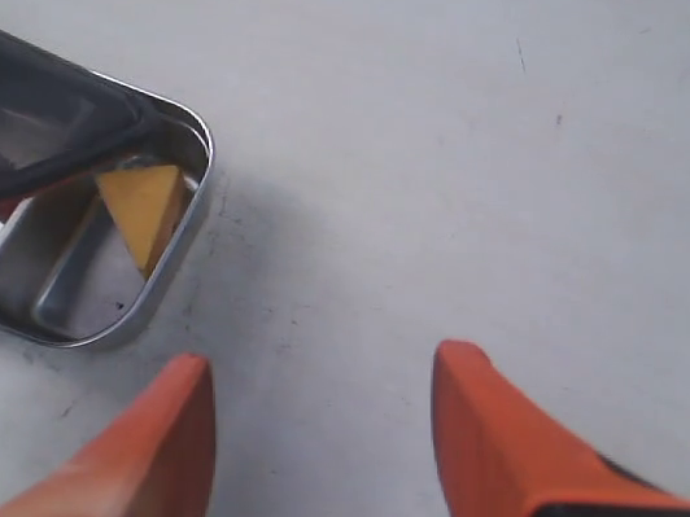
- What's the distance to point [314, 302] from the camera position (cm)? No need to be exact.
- 38 cm.
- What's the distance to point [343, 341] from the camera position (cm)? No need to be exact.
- 38 cm.
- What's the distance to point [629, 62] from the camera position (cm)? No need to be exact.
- 47 cm.
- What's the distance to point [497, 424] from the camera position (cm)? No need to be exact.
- 9 cm.
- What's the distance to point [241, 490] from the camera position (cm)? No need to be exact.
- 34 cm.
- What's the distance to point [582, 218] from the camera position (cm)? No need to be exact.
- 42 cm.
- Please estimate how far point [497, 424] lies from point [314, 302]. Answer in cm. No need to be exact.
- 29 cm.
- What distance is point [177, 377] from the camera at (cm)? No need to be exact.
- 10 cm.
